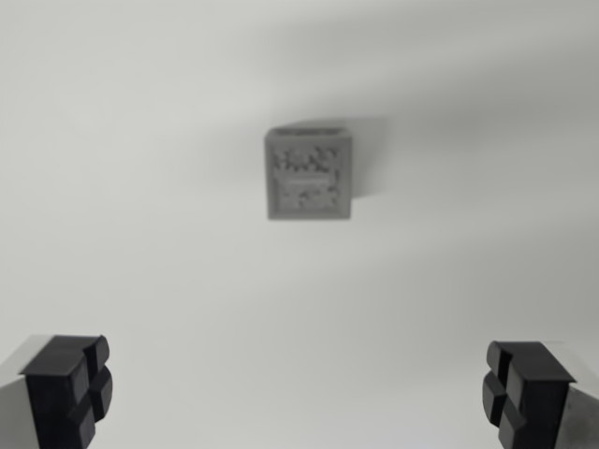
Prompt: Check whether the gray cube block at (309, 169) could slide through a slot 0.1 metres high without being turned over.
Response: yes

